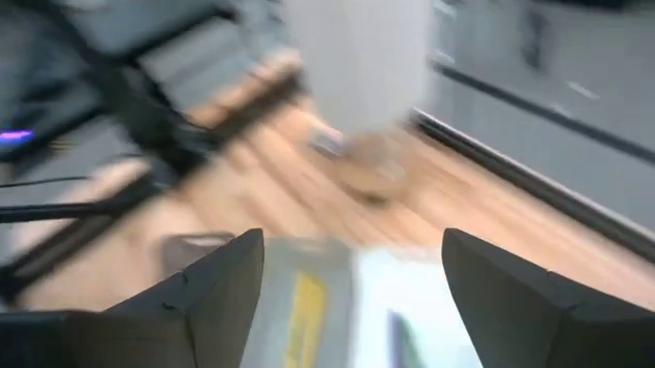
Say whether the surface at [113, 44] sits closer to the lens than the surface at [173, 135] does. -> no
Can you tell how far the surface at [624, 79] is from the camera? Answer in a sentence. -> The distance from the camera to the surface at [624, 79] comes out to 172.6 centimetres.
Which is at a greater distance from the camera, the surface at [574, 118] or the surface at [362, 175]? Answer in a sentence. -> Ranking the surface at [574, 118] and the surface at [362, 175] by depth, the farther comes out as the surface at [574, 118].
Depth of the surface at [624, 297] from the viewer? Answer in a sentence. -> The surface at [624, 297] appears at a camera distance of 39.2 centimetres.
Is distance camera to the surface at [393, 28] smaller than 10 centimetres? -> no
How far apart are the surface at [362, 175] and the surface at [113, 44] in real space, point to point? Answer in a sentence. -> The straight-line distance between the surface at [362, 175] and the surface at [113, 44] is 70.5 centimetres.
